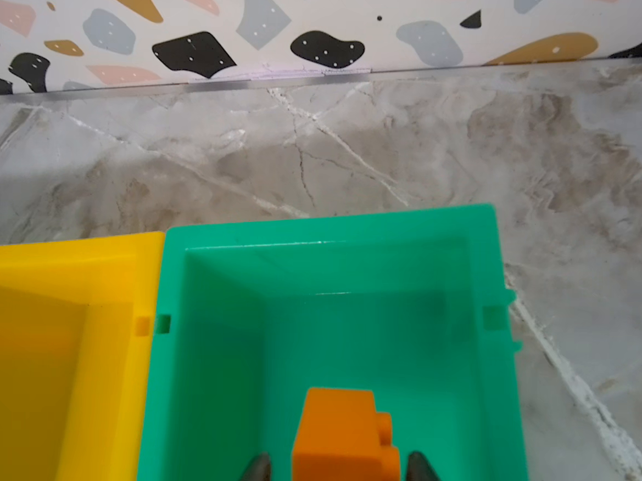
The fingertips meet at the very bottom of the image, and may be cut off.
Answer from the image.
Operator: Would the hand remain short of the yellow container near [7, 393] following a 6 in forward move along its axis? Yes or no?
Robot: no
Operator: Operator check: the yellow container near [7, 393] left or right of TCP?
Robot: left
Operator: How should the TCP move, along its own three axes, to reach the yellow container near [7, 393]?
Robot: left 6.8 in; down 2.1 in; forward 3.1 in
